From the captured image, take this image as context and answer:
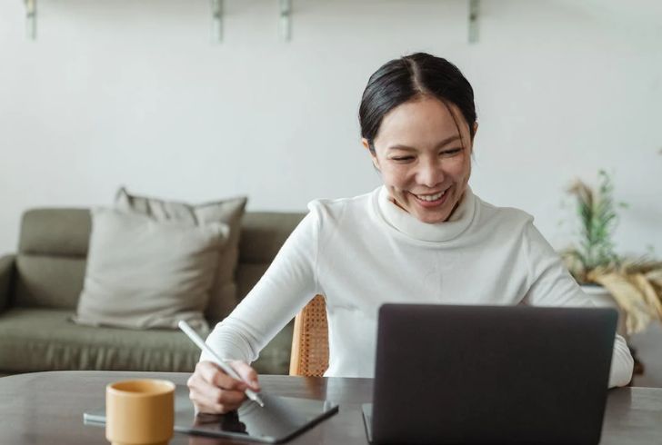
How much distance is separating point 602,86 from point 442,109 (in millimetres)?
2117

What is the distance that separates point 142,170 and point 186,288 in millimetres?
729

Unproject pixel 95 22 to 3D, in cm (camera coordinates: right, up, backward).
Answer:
(-93, 79, -349)

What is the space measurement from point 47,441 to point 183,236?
2019 mm

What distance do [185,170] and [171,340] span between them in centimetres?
92

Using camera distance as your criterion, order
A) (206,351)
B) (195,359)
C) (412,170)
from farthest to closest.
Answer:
1. (195,359)
2. (412,170)
3. (206,351)

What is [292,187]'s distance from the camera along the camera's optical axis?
349cm

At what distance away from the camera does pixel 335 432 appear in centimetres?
111

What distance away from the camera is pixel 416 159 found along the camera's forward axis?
146 cm

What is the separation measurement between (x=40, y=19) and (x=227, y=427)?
2.81 m

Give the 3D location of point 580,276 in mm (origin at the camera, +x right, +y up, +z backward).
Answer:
(885, -192, -3146)

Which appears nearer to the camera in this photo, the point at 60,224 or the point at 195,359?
the point at 195,359

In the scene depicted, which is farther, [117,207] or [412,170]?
[117,207]

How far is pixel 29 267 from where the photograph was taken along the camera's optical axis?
330 cm

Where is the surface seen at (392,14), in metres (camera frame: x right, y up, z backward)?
(0.23, 0.80, -3.39)

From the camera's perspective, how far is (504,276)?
1.54 m

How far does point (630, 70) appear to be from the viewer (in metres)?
3.35

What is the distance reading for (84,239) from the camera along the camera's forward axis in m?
3.29

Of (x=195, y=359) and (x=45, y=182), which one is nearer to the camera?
(x=195, y=359)

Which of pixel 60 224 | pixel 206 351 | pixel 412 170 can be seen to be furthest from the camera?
pixel 60 224

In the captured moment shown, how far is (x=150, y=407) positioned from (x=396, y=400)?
10.6 inches

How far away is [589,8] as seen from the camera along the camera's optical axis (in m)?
3.33

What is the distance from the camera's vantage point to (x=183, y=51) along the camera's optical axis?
3.47m
